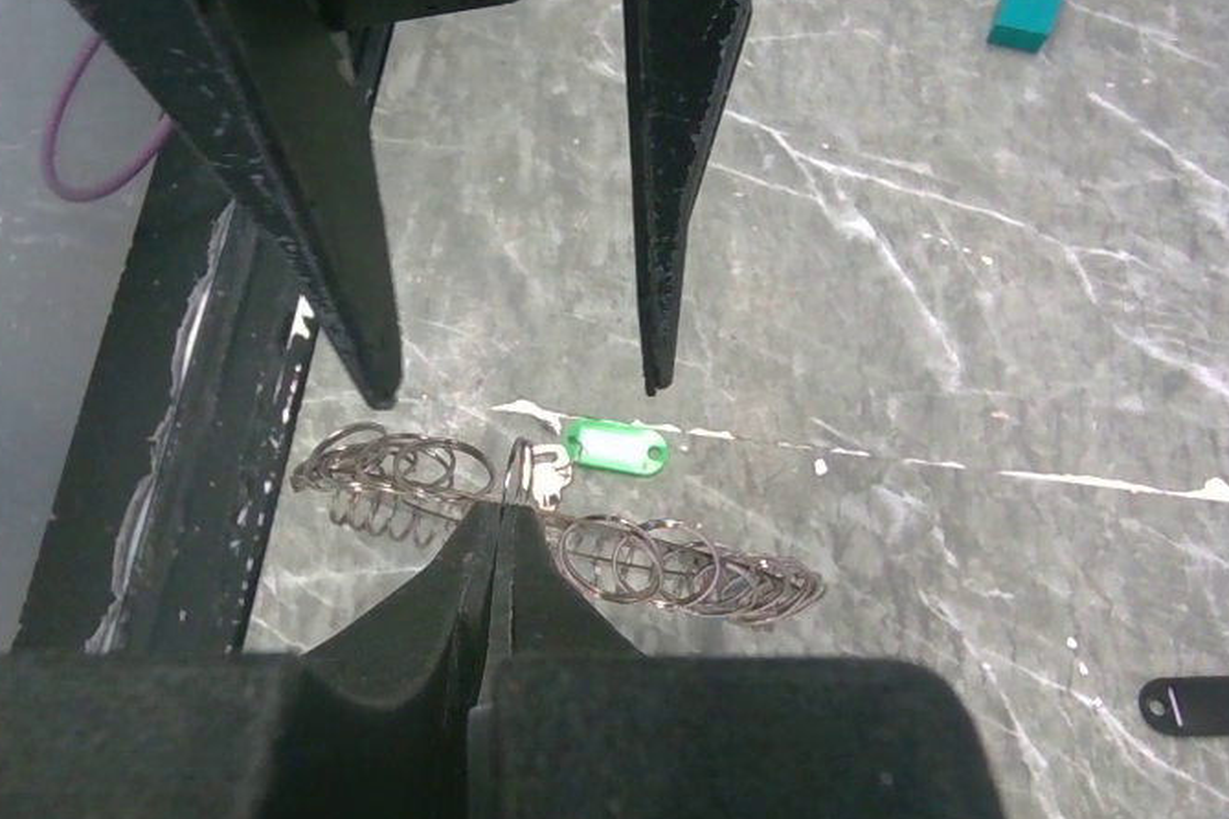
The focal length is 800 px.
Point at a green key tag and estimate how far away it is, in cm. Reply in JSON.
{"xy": [610, 447], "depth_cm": 37.4}
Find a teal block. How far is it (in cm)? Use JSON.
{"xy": [1011, 35], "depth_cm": 39.1}
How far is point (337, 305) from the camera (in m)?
0.140
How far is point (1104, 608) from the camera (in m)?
0.329
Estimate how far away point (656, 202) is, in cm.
12.4
